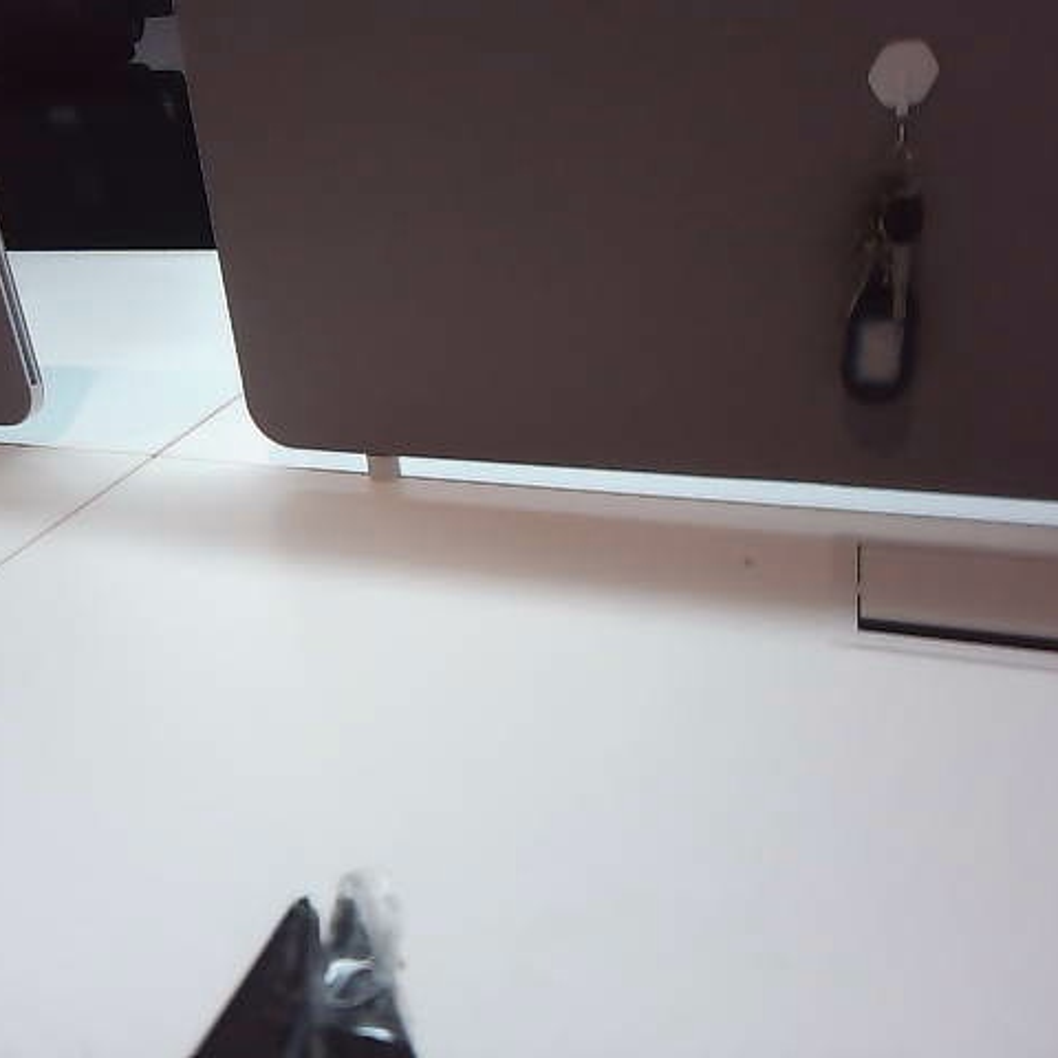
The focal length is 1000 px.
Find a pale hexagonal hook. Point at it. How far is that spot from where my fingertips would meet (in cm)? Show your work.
Where the fingertips would meet: pixel (328, 916), depth ≈ 9.6 cm
Pale hexagonal hook: pixel (900, 73), depth ≈ 49.9 cm
Forward = object depth - fingertip depth = 49.9 - 9.6 = 40.3 cm
Right of the fingertips ≈ 24.6 cm
Down from the fingertips ≈ -26.1 cm
Straight-line distance = sqrt(forward^2 + right^2 + down^2) = sqrt(40.3^2 + 24.6^2 + (-26.1)^2) = 53.9 cm
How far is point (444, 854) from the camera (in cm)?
40.0
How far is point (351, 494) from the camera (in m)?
0.709
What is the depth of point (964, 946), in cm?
34.3
